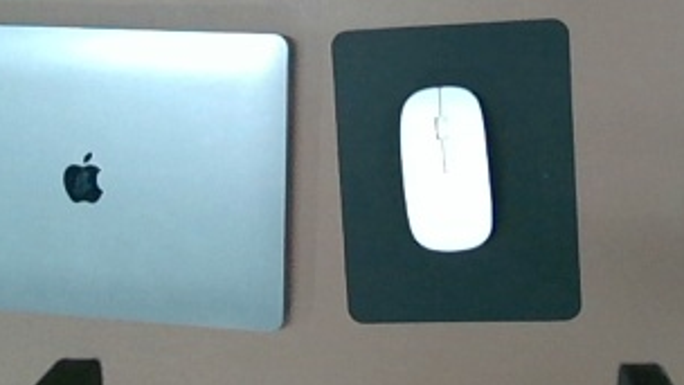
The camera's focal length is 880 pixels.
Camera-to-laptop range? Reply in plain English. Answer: Estimated at 63 centimeters.
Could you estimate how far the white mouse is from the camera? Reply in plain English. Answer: Roughly 59 centimeters.
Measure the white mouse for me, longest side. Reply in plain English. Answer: Roughly 11 centimeters at its longest.
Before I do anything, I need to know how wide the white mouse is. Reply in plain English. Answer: Probably around 6 centimeters.
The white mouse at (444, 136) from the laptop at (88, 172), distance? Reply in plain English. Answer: The distance is about 26 centimeters.
